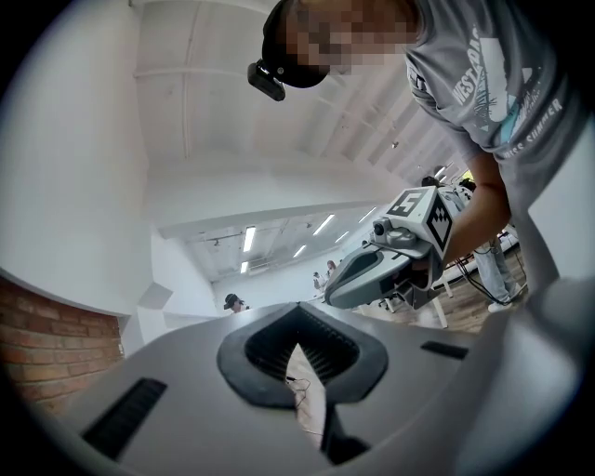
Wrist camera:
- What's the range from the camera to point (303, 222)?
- 402 cm
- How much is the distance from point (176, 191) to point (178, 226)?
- 42 cm
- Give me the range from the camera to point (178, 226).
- 107 cm
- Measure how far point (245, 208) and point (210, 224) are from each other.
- 40 cm
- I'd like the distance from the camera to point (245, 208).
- 142 cm
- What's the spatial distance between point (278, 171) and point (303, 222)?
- 221 cm
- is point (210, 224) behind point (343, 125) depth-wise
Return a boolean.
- False
